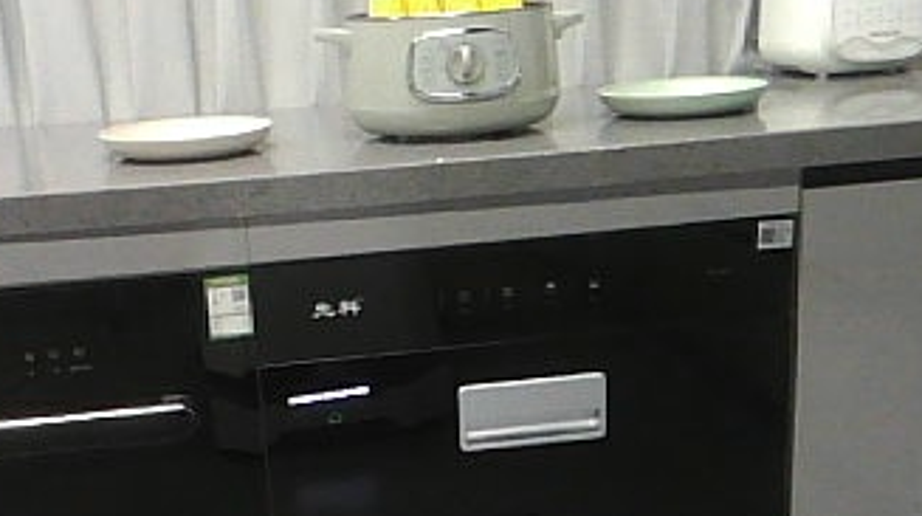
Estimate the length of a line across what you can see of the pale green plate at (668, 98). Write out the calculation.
Actual size ~ 17.5 cm
Opposite edges: (601, 98), (759, 98)
Size in pixels = 759 - 601 = 158 px
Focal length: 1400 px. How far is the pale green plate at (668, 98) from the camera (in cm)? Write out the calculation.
Distance = focal length * actual size / size in pixels = 1400 * 17.5 / 158 = 155.1 cm
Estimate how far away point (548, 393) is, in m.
1.496
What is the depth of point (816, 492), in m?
1.575
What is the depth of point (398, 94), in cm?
149.5
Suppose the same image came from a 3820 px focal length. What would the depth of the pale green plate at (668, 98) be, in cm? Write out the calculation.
Distance = focal length * actual size / size in pixels = 3820 * 17.5 / 158 = 423.1 cm
